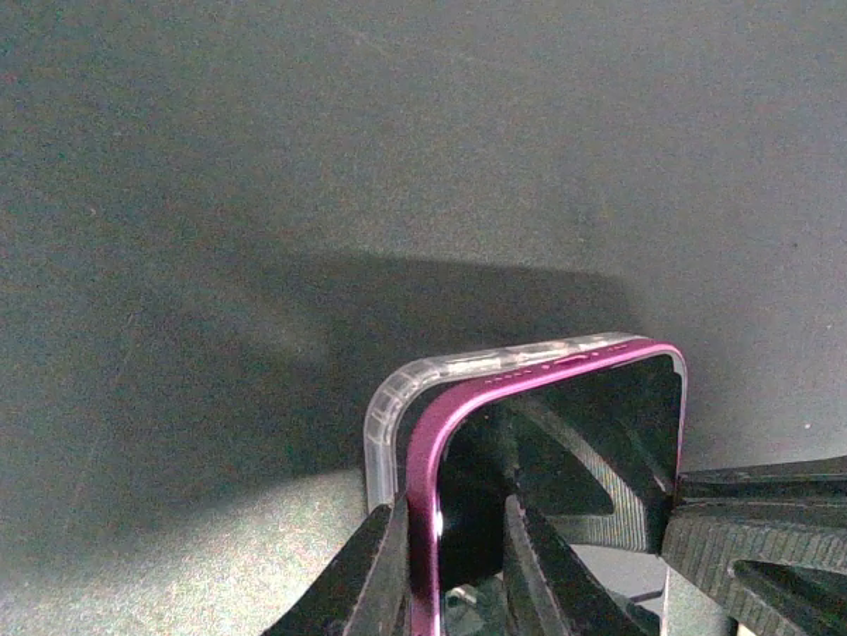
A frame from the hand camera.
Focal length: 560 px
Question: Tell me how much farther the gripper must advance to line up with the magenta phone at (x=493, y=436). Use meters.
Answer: 0.009 meters.

